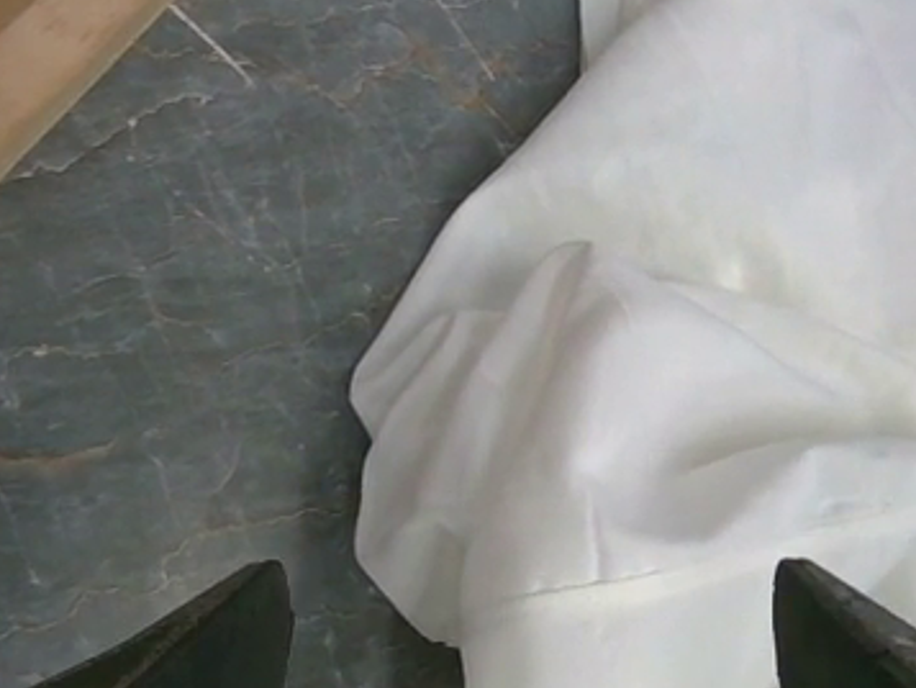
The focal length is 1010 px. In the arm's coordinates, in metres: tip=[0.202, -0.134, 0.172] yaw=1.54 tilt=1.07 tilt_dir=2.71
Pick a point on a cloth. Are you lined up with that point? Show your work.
Cloth: at (801, 296)
Where the gripper would land if lowered straight down: (190, 550)
Gap right in the picture: about 0.199 m
Gap up in the picture: about 0.086 m
Picture right, in the arm's axes = (cos(yaw), sin(yaw)) = (cos(1.54), sin(1.54)) = (0.031, 1.000)
Picture up, in the arm's axes = (-sin(yaw), cos(yaw)) = (-1.000, 0.031)
Move = gap right * picture right + gap up * picture up = 0.199 * (0.031, 1.000) + 0.086 * (-1.000, 0.031) = (-0.080, 0.202) m
Target = tip + move = (0.202, -0.134) + (-0.080, 0.202) = (0.122, 0.068) m
Length of the move = sqrt((-0.080)^2 + 0.202^2) = 0.217 m
Lined up (within 0.02 m)? 0.217 >= 0.02, so no
